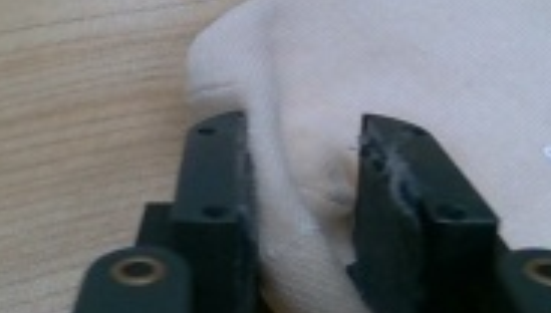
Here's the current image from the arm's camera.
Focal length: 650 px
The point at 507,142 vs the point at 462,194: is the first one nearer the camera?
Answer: nope
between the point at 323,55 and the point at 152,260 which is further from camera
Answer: Farther: the point at 323,55
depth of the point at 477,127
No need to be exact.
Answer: Approximately 11 cm.
